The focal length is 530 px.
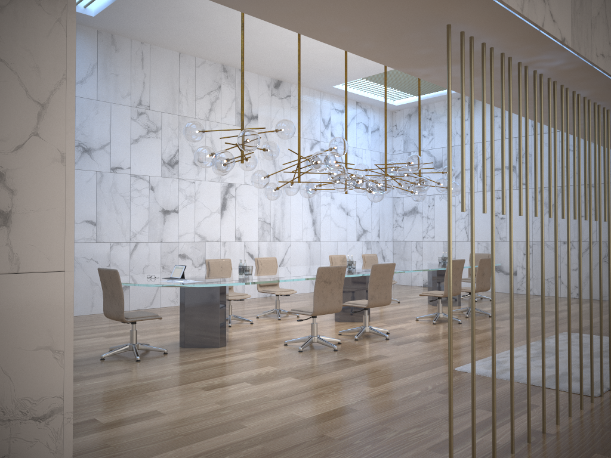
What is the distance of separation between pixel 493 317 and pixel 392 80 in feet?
34.2

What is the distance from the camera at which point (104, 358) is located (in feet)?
18.9

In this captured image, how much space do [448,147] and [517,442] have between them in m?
2.02

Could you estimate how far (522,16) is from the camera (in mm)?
2808

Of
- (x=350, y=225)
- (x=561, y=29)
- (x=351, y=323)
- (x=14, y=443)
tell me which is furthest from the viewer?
(x=350, y=225)

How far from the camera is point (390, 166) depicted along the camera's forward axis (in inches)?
382

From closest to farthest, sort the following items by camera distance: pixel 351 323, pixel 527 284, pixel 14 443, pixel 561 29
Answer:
pixel 14 443
pixel 561 29
pixel 527 284
pixel 351 323

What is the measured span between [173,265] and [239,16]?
15.5 ft

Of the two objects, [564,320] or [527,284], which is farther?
[564,320]

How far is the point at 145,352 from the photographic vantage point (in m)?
6.12

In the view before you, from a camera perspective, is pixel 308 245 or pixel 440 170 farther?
pixel 440 170

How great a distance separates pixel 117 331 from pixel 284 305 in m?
3.76

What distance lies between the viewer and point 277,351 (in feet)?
20.3

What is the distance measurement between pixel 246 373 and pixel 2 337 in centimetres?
431

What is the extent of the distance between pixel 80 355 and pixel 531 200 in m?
10.4

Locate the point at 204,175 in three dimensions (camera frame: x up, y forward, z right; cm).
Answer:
(109, 1083, -206)

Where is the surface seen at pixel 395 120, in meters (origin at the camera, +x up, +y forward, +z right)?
(3.14, 15.25, 2.60)

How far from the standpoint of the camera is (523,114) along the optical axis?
16.4ft

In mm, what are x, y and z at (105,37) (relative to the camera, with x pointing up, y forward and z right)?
(3404, 9417, -3552)

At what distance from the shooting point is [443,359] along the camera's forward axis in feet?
19.0

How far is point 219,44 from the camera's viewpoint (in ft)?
32.9

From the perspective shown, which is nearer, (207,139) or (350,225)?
(207,139)

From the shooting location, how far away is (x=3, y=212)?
1066 mm
